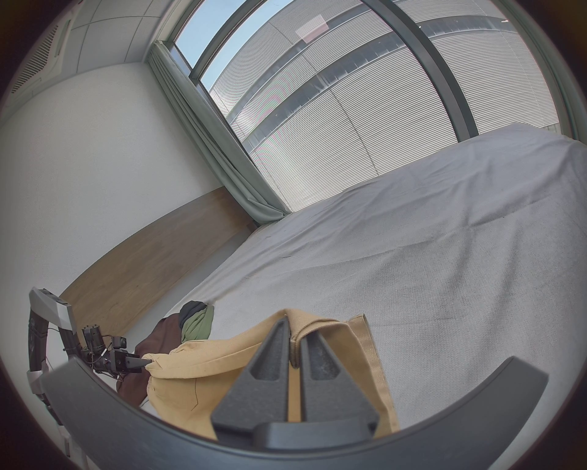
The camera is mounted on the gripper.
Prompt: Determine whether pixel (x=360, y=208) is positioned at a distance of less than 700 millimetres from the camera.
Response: yes

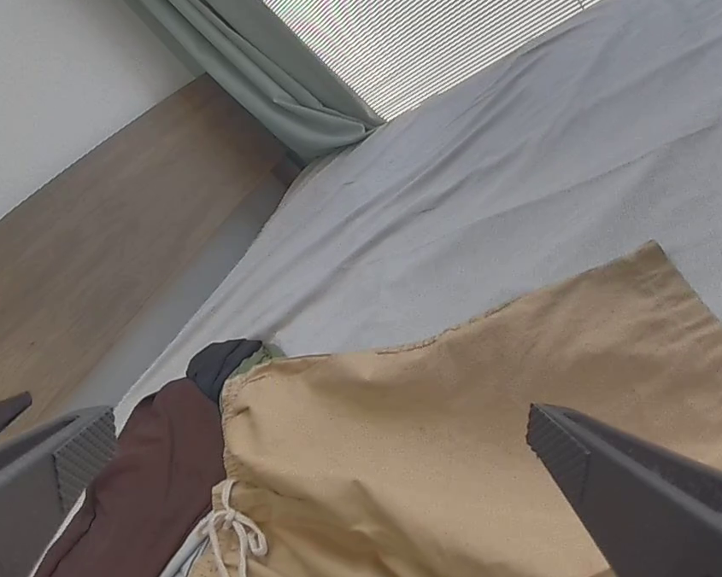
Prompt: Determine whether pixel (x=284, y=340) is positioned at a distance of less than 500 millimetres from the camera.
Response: no

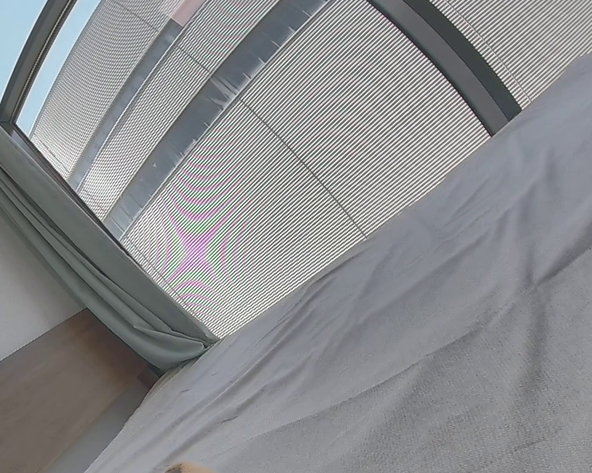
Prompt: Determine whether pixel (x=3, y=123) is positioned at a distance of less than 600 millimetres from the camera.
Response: no

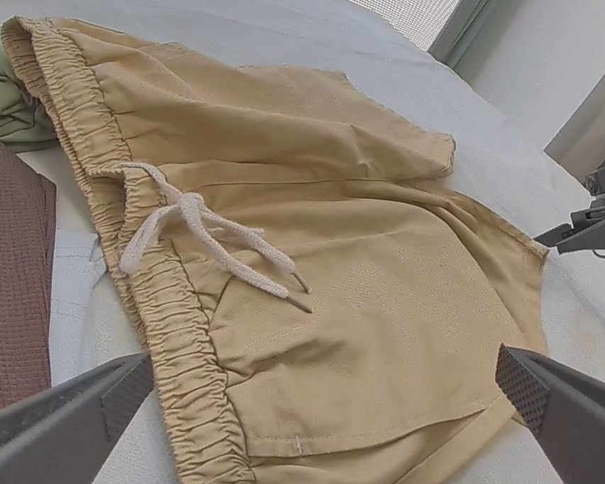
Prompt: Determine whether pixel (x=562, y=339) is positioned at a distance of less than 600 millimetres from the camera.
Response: yes

